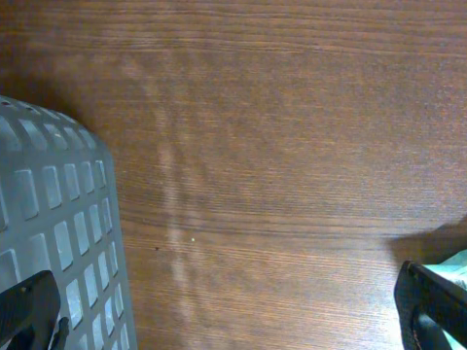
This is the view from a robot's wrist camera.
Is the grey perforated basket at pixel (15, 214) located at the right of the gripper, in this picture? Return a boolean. false
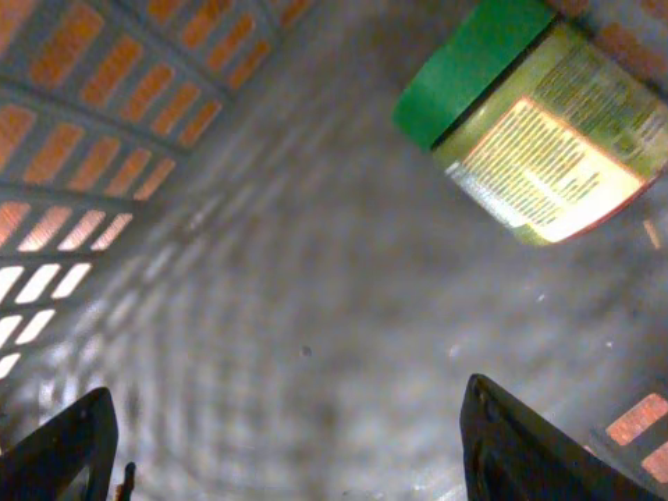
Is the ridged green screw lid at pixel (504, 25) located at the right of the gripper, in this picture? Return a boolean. true
